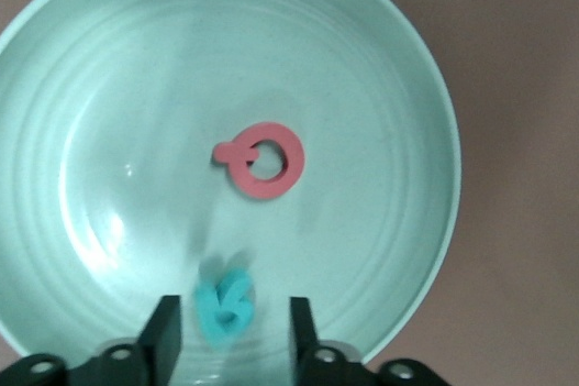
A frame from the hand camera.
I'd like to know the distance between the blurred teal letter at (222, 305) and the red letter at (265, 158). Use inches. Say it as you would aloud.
three inches

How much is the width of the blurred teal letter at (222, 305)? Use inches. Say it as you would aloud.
one inch

